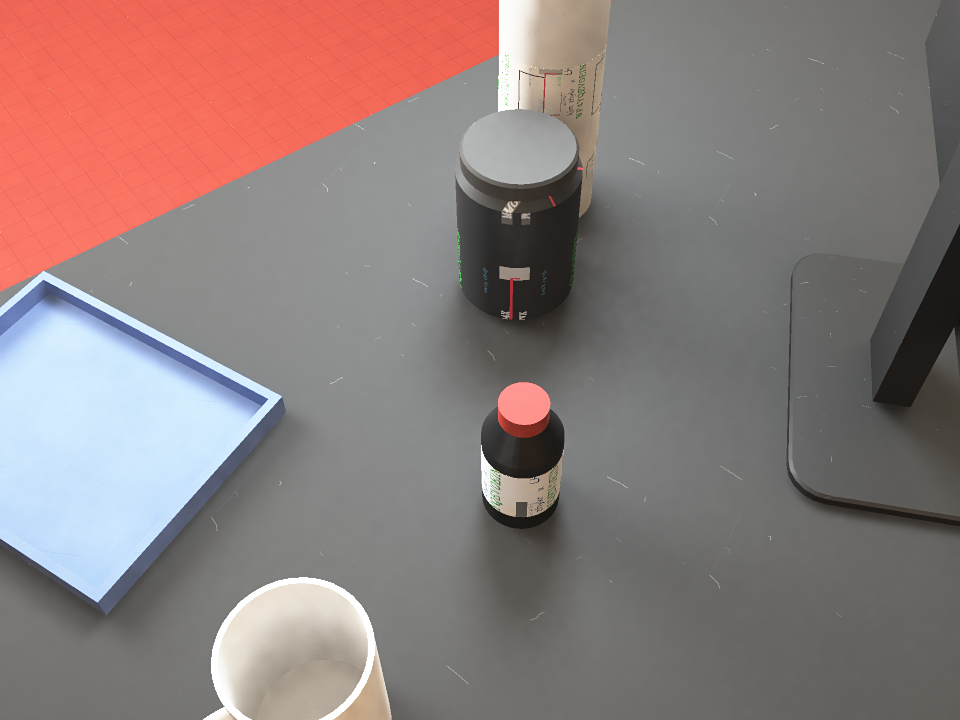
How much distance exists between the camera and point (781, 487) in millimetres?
673

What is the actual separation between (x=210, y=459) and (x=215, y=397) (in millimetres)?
51

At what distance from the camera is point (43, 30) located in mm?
2168

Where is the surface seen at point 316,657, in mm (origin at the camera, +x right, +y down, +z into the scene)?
(-94, 172, 597)

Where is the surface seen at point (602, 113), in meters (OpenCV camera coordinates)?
(0.108, -0.216, 0.908)

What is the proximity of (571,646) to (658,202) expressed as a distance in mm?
386

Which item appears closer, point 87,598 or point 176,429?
point 87,598

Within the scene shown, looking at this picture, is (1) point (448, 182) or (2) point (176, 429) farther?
(1) point (448, 182)

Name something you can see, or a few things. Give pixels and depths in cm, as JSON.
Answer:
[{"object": "bottle", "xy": [522, 457], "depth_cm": 59.8}, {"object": "jar", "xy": [517, 212], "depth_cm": 67.1}]

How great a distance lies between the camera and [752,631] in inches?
24.10

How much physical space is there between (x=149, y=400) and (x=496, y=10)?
1.69 m

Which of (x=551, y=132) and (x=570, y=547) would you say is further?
(x=551, y=132)

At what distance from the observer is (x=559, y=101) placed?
0.72 m

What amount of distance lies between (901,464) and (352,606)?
1.229 ft

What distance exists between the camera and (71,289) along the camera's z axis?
30.02 inches

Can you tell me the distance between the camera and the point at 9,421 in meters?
0.71

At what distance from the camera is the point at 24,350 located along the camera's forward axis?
0.75 meters

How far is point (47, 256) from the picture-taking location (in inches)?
69.39
